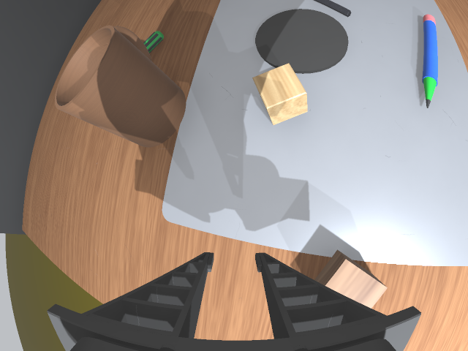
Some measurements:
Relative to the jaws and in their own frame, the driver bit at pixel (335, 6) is 11.2 cm to the right, 23.6 cm up and 5.0 cm forward.
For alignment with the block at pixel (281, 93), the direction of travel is right.
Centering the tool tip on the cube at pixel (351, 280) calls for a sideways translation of 7.0 cm to the right.
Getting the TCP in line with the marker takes 18.4 cm to the right and 16.2 cm up.
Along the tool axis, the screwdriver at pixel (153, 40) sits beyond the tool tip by 11.8 cm.
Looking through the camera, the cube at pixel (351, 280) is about 10.5 cm away.
